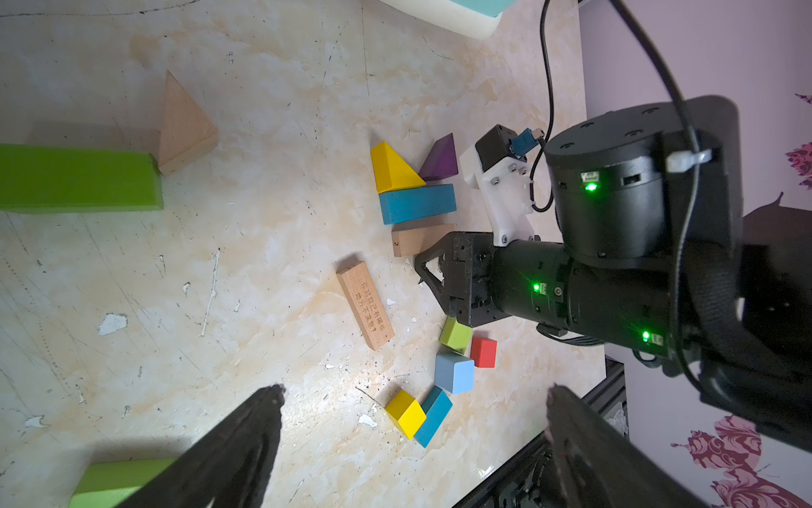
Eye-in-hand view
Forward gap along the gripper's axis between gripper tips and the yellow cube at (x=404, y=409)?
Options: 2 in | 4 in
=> 4 in
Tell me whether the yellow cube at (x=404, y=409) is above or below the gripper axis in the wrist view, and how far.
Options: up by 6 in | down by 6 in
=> down by 6 in
